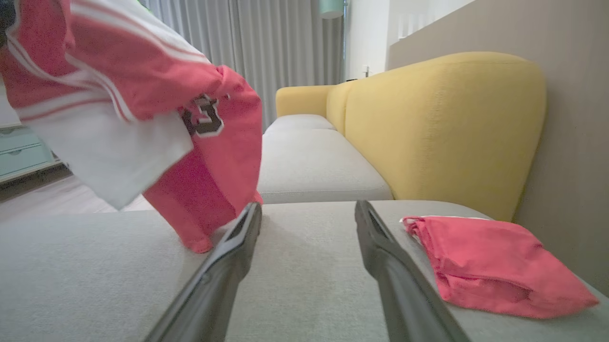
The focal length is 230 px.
[INFO] camera-to-yellow backrest at pixel [452, 118] distance: 0.535 meters.
[INFO] nearer of pixel [370, 147] and pixel [312, 225]: Pixel [312, 225].
[INFO] the yellow backrest at pixel [452, 118]–pixel [397, 144] distance: 0.181 meters.
[INFO] pixel [397, 144] depth: 0.703 meters.
